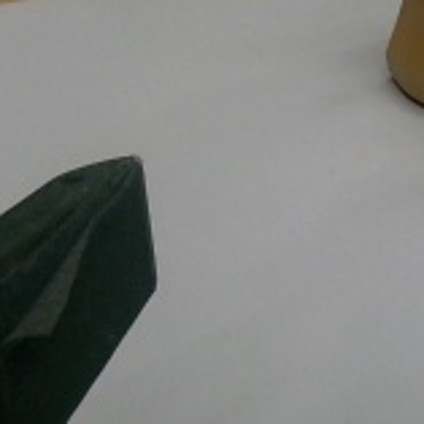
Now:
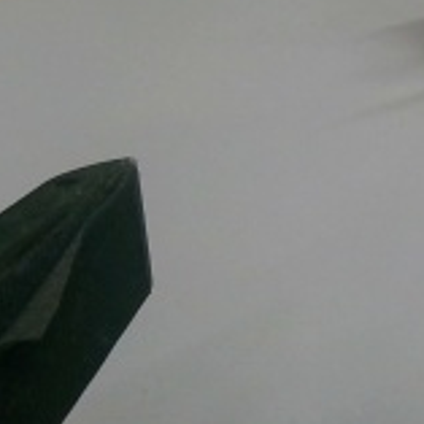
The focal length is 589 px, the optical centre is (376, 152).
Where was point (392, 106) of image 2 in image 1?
[325, 148]
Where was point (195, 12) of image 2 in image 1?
[122, 36]
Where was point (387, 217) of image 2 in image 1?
[297, 290]
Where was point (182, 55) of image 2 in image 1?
[96, 88]
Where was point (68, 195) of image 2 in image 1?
on the gripper
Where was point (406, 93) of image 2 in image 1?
[343, 131]
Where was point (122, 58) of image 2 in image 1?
[27, 92]
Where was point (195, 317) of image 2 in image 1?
out of view
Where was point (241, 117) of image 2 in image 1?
[149, 164]
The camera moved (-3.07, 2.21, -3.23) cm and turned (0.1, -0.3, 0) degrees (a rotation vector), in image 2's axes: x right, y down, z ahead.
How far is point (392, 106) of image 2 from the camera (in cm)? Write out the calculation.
Match in image 1: (325, 148)
Lens distortion: small
Corrected for the turn = (325, 148) rotated by (-0.1, 0.3, 0) degrees = (328, 149)
Disparity in x = 328 - 392 = -64 px
Pixels from centre = 328 - 376 = -48 px
Depth = (focal length * move right - pixels from centre * move ahead) / disparity = (589 * (-3.07) - (-48) * (-3.23)) / (-64) = (-1808.23 - 155.04) / (-64) = -1963.27 / (-64) = 30.7 cm
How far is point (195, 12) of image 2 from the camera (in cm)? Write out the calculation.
Match in image 1: (122, 36)
Lens distortion: small
Corrected for the turn = (122, 36) rotated by (-0.1, 0.3, 0) degrees = (126, 37)
Disparity in x = 126 - 195 = -69 px
Pixels from centre = 126 - 376 = -250 px
Depth = (focal length * move right - pixels from centre * move ahead) / disparity = (589 * (-3.07) - (-250) * (-3.23)) / (-69) = (-1808.23 - 807.5) / (-69) = -2615.73 / (-69) = 37.9 cm
